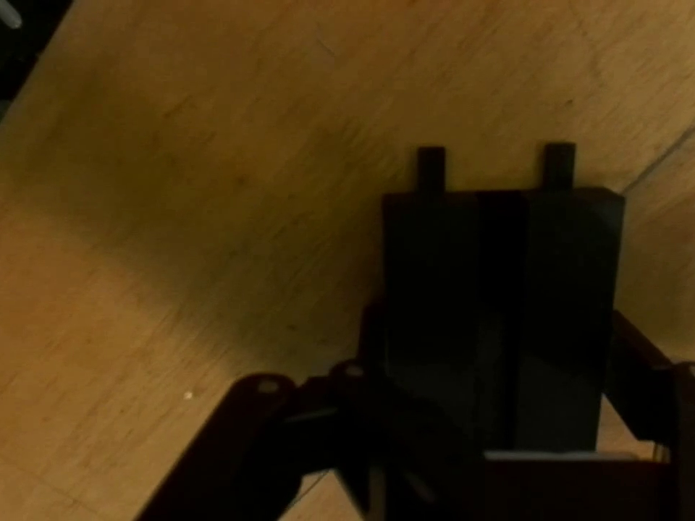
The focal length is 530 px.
### Of the spot at 45,375 and the spot at 484,357, which is a longer way from the camera?
Of the spot at 45,375 and the spot at 484,357, the one with the larger depth is the spot at 45,375.

### closer one? the spot at 127,436 / the black bar at 501,282
For the spot at 127,436 versus the black bar at 501,282, closer to the camera is the black bar at 501,282.

### Would you say the spot at 247,45 or the spot at 232,361 is farther from the camera?
Checking the spot at 247,45 against the spot at 232,361, the farther from the camera turns out to be the spot at 232,361.

### What's the z-distance of the spot at 142,90 from the camera (cm)?
The z-distance from the camera to the spot at 142,90 is 14.8 cm.

### What depth does the camera see the spot at 409,154 at (cm)?
Seen from the camera, the spot at 409,154 lies at a depth of 14.7 cm.

